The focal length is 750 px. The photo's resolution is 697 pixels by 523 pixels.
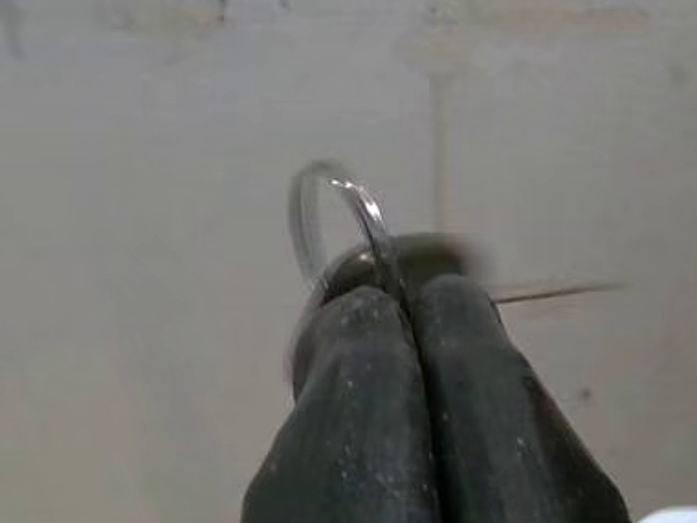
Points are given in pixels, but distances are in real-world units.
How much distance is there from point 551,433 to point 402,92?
557 millimetres

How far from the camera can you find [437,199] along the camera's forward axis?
62.8 cm

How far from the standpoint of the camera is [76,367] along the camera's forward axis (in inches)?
31.19

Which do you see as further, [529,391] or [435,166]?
[435,166]

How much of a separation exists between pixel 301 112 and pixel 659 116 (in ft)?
0.93

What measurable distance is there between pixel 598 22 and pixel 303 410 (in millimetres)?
551

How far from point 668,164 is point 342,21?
0.917 feet

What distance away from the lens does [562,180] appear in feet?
1.98

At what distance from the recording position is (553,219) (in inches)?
24.37

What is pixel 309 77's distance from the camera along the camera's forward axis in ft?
1.99

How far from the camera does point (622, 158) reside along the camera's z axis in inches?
23.12

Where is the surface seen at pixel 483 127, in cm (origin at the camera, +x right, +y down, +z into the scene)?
(10.8, -10.8, 59.8)

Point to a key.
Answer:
(338, 219)

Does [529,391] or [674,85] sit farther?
[674,85]

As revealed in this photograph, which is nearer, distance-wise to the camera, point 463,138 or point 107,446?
point 463,138

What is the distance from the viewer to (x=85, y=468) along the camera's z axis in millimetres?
840

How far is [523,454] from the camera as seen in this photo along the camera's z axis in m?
0.06

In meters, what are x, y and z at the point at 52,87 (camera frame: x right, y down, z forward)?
(-0.263, -0.155, 0.655)
